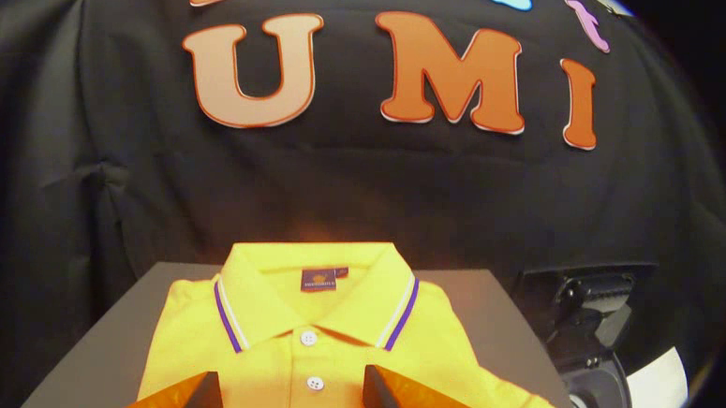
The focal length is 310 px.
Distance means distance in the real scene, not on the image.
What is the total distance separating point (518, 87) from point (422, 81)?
0.877ft

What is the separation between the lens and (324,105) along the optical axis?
0.65 m

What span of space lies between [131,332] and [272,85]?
24.70 inches

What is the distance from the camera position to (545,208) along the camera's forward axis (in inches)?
30.66

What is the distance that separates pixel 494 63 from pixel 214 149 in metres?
0.73

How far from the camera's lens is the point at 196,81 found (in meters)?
0.60

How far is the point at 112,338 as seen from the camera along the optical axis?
6.31 inches

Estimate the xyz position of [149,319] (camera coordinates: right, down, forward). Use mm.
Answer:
(-180, 110, 197)

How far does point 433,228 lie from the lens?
77.3 cm

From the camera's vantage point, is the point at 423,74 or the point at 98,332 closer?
the point at 98,332

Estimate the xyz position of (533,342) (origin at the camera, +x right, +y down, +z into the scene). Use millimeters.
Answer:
(170, 133, 229)

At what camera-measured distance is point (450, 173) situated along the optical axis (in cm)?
72.6

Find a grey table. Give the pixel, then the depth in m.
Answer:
(97, 361), 0.130 m

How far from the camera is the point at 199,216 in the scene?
714 mm

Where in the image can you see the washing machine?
[599, 371]

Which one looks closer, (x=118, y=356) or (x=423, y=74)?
(x=118, y=356)

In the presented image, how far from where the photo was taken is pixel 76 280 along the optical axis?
0.48 meters

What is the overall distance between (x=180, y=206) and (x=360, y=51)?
2.061 ft

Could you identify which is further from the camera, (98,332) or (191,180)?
(191,180)

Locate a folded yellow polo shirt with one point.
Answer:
(299, 352)
